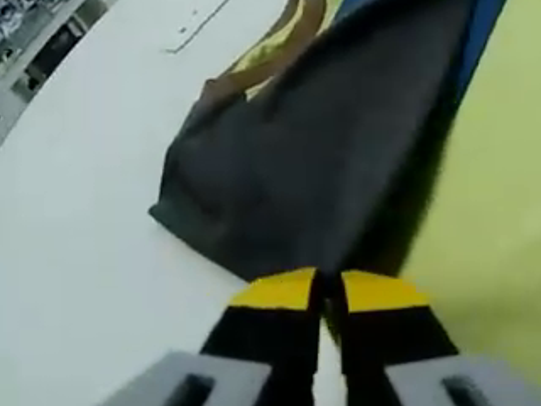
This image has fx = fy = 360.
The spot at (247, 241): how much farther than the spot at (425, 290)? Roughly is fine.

52 mm.

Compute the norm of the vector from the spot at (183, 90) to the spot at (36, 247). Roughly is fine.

238 mm.

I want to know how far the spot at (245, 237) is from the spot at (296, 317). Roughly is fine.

88 mm.

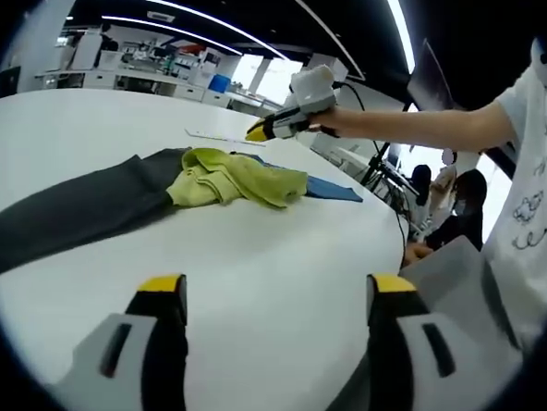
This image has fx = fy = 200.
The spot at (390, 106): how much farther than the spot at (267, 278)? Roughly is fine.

3855 mm.

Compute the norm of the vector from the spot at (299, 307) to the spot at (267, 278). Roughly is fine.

50 mm.

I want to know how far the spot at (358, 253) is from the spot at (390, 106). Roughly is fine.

5485 mm.

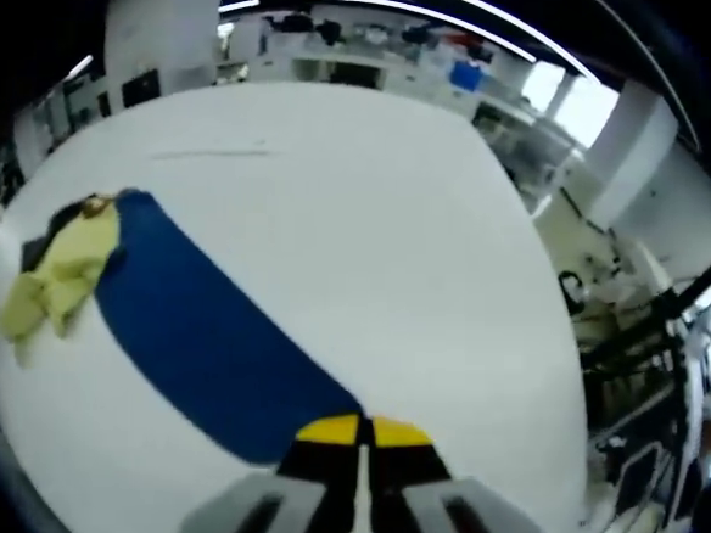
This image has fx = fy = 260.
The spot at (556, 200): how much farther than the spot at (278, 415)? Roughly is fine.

2463 mm.

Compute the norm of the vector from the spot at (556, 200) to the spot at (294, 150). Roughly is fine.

3659 mm.

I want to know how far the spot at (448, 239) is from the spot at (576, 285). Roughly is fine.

1518 mm.

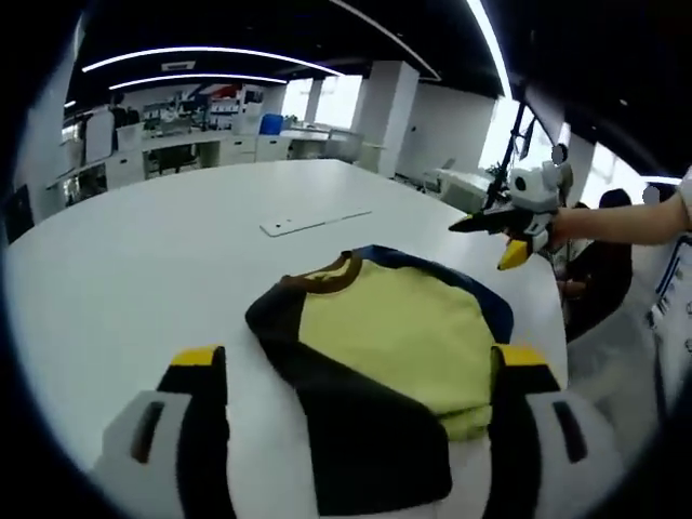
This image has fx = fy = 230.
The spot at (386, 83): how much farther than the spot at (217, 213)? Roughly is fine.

3161 mm.

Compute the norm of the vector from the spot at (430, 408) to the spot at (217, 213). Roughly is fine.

512 mm.

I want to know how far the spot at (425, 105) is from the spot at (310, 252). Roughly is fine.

5574 mm.

